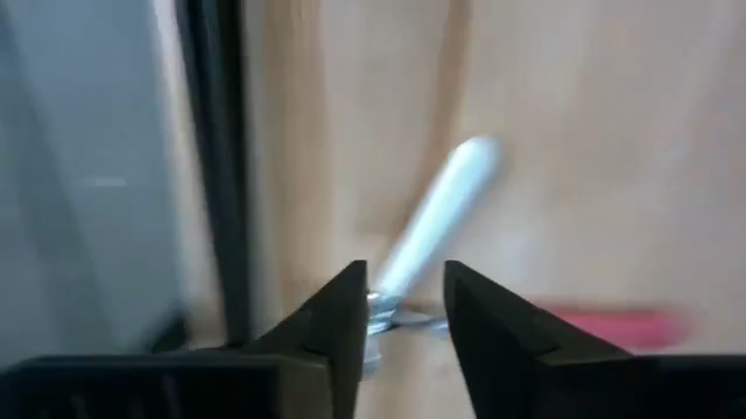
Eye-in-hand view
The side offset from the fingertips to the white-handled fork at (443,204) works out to 1.9 cm right.
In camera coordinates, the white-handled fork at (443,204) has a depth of 16.0 cm.
